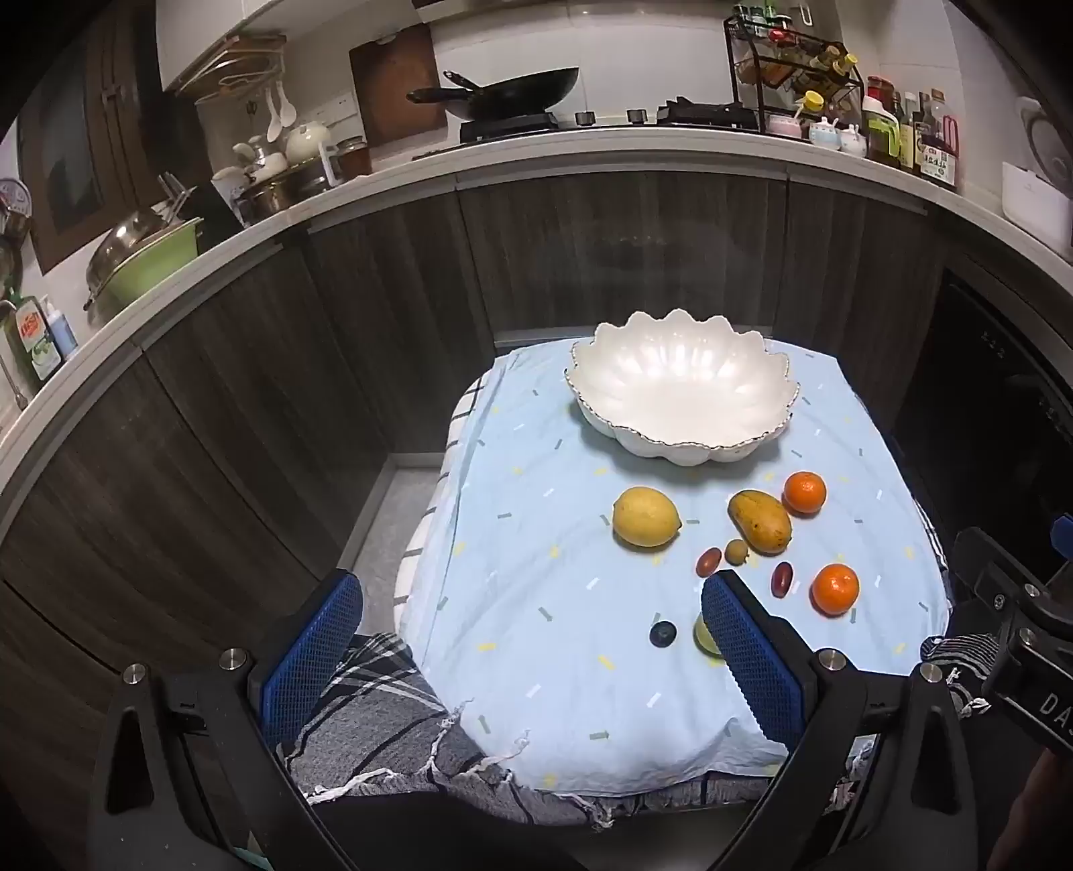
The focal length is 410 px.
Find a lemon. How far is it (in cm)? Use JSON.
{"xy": [646, 518], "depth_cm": 34.6}
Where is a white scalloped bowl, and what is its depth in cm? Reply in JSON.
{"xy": [687, 391], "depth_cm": 52.0}
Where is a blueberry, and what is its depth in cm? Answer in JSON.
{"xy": [661, 633], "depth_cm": 30.0}
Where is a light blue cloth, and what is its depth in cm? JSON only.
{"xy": [530, 612], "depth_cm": 34.1}
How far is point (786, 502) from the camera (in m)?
0.372
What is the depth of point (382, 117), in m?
0.884
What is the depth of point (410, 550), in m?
0.415
